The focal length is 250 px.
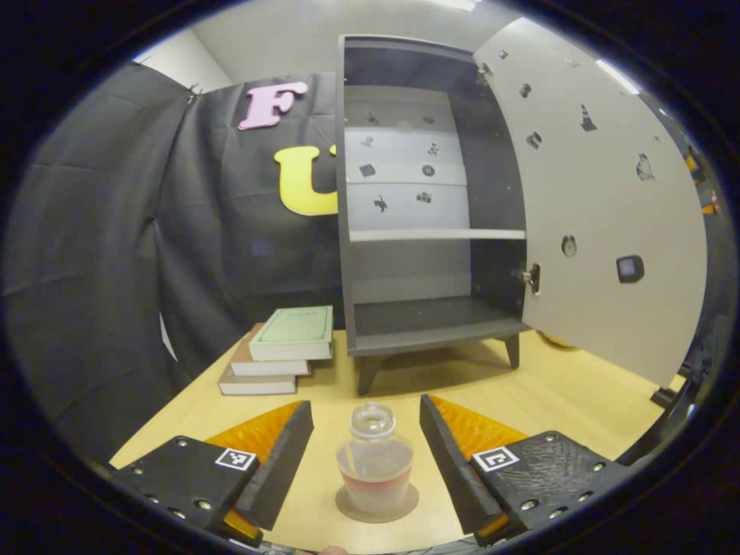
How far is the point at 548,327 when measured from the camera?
33.9 centimetres

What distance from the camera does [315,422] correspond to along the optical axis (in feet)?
1.140

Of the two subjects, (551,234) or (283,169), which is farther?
(283,169)

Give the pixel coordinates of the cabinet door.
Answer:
[595,208]

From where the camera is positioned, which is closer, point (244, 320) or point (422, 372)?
point (422, 372)

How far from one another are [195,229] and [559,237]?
101.7 cm

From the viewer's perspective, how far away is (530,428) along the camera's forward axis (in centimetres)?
25.9

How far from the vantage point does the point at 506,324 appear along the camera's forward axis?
0.419 metres

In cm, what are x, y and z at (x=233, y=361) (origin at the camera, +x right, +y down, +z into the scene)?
(-28.0, 19.5, 42.1)

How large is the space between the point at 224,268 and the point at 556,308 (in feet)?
3.014

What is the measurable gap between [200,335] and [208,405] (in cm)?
48.4

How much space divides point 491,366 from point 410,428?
26.2 cm

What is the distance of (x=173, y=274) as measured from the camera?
0.681 meters

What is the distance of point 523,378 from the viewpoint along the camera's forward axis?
402mm

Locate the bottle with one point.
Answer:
[374,461]

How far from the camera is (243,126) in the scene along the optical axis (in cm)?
73.3

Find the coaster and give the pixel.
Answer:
(408, 502)

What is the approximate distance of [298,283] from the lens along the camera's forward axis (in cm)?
78.5

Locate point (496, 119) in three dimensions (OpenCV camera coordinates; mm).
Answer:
(292, -414, 398)
